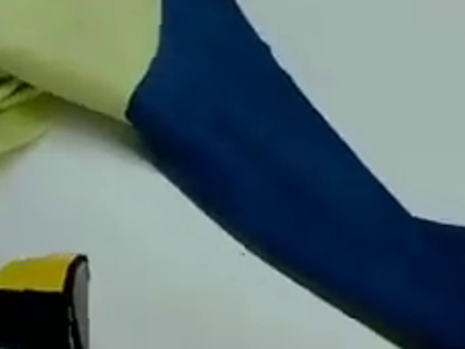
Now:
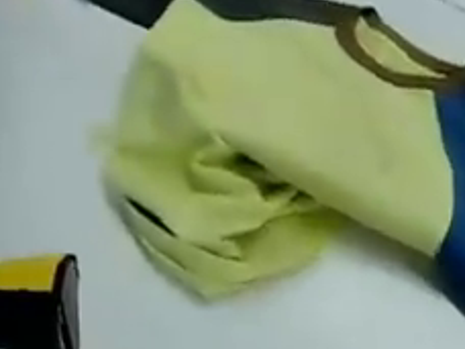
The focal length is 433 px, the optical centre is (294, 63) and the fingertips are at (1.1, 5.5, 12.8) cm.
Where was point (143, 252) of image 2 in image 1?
out of view
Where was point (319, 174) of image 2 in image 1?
[33, 63]
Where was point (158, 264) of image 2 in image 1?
out of view
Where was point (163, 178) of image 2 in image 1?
out of view
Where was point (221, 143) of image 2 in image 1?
out of view
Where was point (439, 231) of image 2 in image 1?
[126, 95]
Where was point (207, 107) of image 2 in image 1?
out of view
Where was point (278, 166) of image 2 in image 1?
[0, 61]
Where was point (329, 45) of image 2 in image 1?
out of view
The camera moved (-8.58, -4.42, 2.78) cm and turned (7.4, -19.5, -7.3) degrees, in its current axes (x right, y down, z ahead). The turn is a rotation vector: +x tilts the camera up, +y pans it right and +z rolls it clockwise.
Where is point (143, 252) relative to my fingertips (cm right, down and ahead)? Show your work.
Match in image 1: out of view, so can't triangulate
Estimated depth ≈ 20.8 cm
Right of the camera ≈ -8.1 cm
Down from the camera ≈ 10.2 cm
Offset = (right, down, depth) − fingertips = (-8.1, 10.2, 20.8) − (1.1, 5.5, 12.8) = (-9.2, 4.7, 8.0) cm
Is that point where the fingertips would close? no
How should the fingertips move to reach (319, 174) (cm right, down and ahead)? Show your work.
Match in image 1: (33, 63)
Lens distortion: too large to triangulate
Estimated depth ≈ 22.7 cm
Right of the camera ≈ 1.3 cm
Down from the camera ≈ 6.0 cm
Offset = (right, down, depth) − fingertips = (1.3, 6.0, 22.7) − (1.1, 5.5, 12.8) = (0.2, 0.5, 9.9) cm
Is that point where the fingertips would close? no
